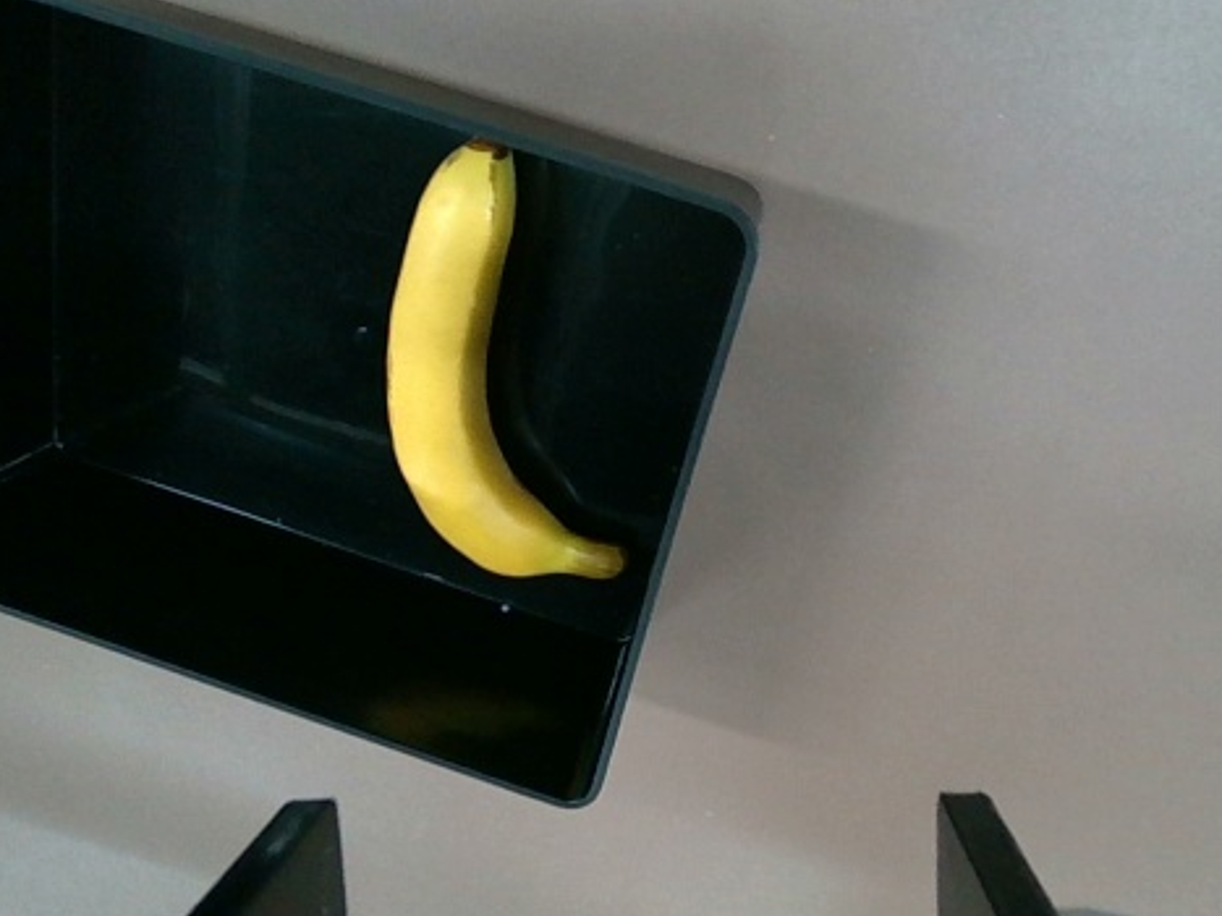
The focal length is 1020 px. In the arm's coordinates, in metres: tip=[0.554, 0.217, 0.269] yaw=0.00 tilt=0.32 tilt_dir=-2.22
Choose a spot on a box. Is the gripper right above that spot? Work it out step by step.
Box: at (139, 205)
Where the gripper would land: (805, 355)
Gap right in the picture: about -0.289 m
Gap up in the picture: about 0.056 m
Picture right, in the arm's axes = (cos(yaw), sin(yaw)) = (cos(0.00), sin(0.00)) = (1.000, 0.000)
Picture up, in the arm's axes = (-sin(yaw), cos(yaw)) = (0.000, 1.000)
Move = gap right * picture right + gap up * picture up = -0.289 * (1.000, 0.000) + 0.056 * (0.000, 1.000) = (-0.289, 0.056) m
Target = tip + move = (0.554, 0.217) + (-0.289, 0.056) = (0.265, 0.273) m
Length of the move = sqrt((-0.289)^2 + 0.056^2) = 0.294 m
Lined up (within 0.02 m)? 0.294 >= 0.02, so no
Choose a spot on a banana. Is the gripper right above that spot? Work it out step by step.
Banana: at (453, 467)
Where the gripper would land: (805, 355)
Gap right in the picture: about -0.138 m
Gap up in the picture: about -0.042 m
Picture right, in the arm's axes = (cos(yaw), sin(yaw)) = (cos(0.00), sin(0.00)) = (1.000, 0.000)
Picture up, in the arm's axes = (-sin(yaw), cos(yaw)) = (0.000, 1.000)
Move = gap right * picture right + gap up * picture up = -0.138 * (1.000, 0.000) + (-0.042) * (0.000, 1.000) = (-0.138, -0.042) m
Target = tip + move = (0.554, 0.217) + (-0.138, -0.042) = (0.416, 0.175) m
Length of the move = sqrt((-0.138)^2 + (-0.042)^2) = 0.144 m
Lined up (within 0.02 m)? 0.144 >= 0.02, so no
